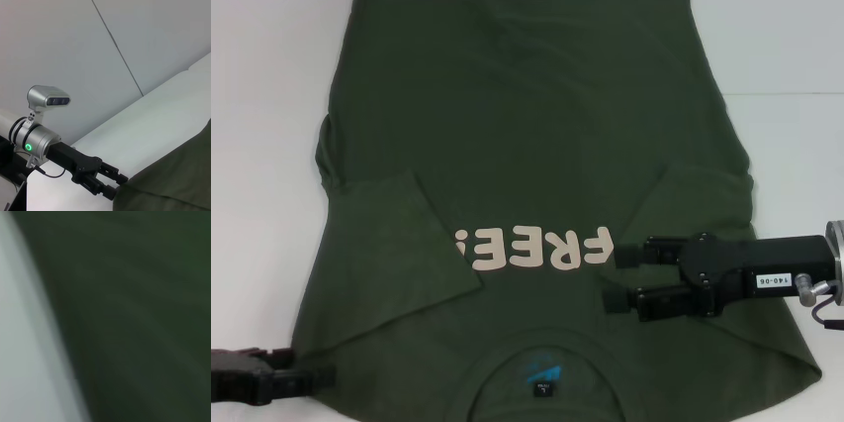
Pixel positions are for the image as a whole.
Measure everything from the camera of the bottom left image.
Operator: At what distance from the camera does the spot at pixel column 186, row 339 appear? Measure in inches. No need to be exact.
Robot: About 10 in.
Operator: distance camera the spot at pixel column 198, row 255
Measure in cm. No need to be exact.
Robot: It's about 29 cm away.
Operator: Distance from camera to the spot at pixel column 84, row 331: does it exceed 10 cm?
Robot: Yes.
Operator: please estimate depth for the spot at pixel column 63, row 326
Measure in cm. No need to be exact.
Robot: That's 24 cm.
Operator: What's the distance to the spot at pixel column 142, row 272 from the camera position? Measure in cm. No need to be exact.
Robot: About 27 cm from the camera.
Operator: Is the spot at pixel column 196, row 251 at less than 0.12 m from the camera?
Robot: No.
